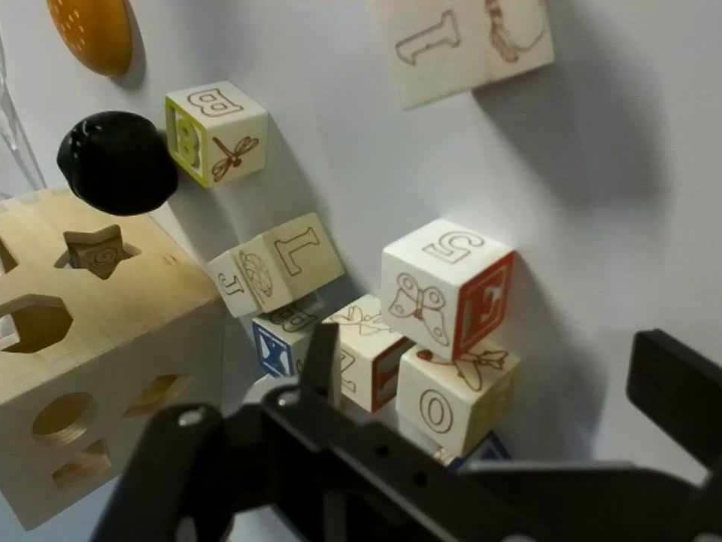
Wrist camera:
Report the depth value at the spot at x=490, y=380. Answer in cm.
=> 18.2 cm, roughly.
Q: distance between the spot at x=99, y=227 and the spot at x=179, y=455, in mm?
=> Just about 307 mm.
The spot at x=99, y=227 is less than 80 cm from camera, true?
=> Yes
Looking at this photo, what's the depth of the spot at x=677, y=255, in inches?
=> Somewhere near 5.5 in.
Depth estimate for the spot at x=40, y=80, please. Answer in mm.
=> Looks like 432 mm.
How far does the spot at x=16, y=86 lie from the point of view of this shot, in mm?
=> 480 mm from the camera.
